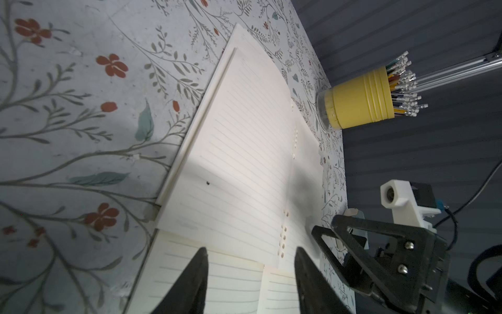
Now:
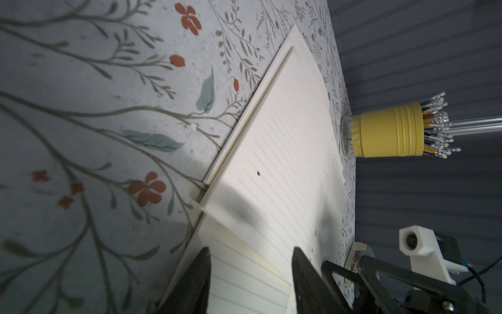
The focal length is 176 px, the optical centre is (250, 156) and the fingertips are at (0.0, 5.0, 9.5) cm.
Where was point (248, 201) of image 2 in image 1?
[200, 209]
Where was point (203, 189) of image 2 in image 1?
[156, 204]
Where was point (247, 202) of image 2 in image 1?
[199, 211]
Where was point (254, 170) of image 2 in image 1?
[202, 181]
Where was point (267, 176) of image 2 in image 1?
[218, 182]
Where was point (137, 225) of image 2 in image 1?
[98, 245]
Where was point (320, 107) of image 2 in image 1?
[275, 99]
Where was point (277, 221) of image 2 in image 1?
[236, 217]
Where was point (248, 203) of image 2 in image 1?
[200, 211]
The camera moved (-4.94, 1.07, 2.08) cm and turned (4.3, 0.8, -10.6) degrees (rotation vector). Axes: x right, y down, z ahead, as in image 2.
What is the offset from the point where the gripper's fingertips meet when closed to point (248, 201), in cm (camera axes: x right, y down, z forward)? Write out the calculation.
In image 1: (200, 209)
Lens distortion: small
Corrected for the turn = (200, 209) rotated by (-4.3, -0.8, 10.6) degrees = (186, 213)
Disparity in x = 186 - 248 = -62 px
Pixels from centre = 186 - 250 = -64 px
Depth = (focal length * move right - pixels from centre * move ahead) / disparity = (176 * (-4.94) - (-64) * 2.08) / (-62) = (-869.44 - (-133.12)) / (-62) = -736.32 / (-62) = 11.9 cm
Right of the camera ≈ -0.2 cm
Down from the camera ≈ 2.8 cm
From the fingertips = (right, down, depth) - fingertips = (-0.2, 2.8, 11.9) - (0.0, 5.0, 9.5) = (-0.2, -2.2, 2.4) cm
Between the fingers? no
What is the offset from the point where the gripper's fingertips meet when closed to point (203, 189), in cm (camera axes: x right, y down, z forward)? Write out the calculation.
In image 1: (156, 204)
Lens distortion: small
Corrected for the turn = (156, 204) rotated by (-4.3, -0.8, 10.6) degrees = (142, 200)
Disparity in x = 142 - 203 = -61 px
Pixels from centre = 142 - 250 = -108 px
Depth = (focal length * move right - pixels from centre * move ahead) / disparity = (176 * (-4.94) - (-108) * 2.08) / (-61) = (-869.44 - (-224.64)) / (-61) = -644.8 / (-61) = 10.6 cm
Right of the camera = (x - centre x) * depth / focal length = (203 - 250) * 10.6 / 176 = -2.8 cm
Down from the camera = (y - centre y) * depth / focal length = (189 - 156) * 10.6 / 176 = 2.0 cm
From the fingertips = (right, down, depth) - fingertips = (-2.8, 2.0, 10.6) - (0.0, 5.0, 9.5) = (-2.8, -3.0, 1.1) cm
Between the fingers? no
